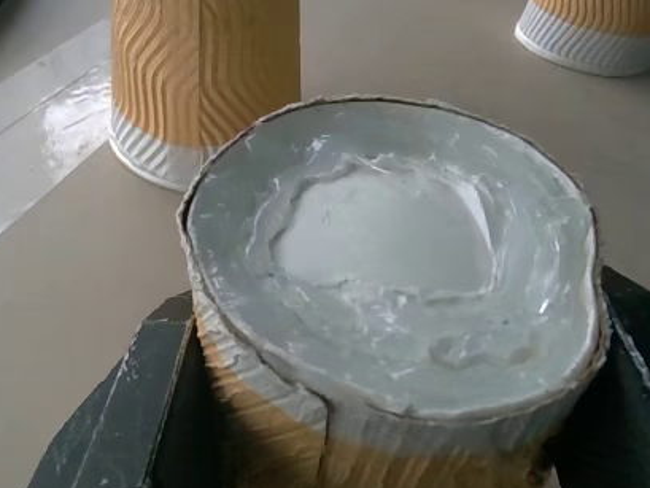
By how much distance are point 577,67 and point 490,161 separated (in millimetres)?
246

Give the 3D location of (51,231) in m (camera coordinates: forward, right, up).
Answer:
(0.179, -0.079, 0.004)

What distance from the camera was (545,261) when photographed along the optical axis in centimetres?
7.7

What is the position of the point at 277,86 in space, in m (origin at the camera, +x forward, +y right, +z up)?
(0.194, -0.015, 0.049)

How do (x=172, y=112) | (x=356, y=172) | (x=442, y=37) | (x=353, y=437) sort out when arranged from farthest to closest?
(x=442, y=37), (x=172, y=112), (x=356, y=172), (x=353, y=437)

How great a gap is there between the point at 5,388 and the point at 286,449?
0.321ft

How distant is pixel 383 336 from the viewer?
0.069 m

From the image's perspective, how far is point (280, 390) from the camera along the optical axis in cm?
6.6

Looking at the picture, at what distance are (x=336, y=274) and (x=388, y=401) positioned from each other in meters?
0.019

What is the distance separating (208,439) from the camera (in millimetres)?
79

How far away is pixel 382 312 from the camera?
72 millimetres

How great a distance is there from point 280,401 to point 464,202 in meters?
0.038

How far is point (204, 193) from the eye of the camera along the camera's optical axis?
0.082m

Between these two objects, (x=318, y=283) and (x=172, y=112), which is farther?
(x=172, y=112)

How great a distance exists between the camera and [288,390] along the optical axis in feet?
0.214

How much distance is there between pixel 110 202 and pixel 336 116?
0.117 m

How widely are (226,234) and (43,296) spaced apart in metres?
0.103

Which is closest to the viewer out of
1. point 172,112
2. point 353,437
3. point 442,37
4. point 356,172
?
point 353,437

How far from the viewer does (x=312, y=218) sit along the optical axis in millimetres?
83

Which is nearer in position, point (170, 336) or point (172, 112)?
point (170, 336)

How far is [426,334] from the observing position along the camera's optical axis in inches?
2.75

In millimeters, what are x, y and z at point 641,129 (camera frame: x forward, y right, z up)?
(265, 134, 48)

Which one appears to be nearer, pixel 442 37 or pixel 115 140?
pixel 115 140
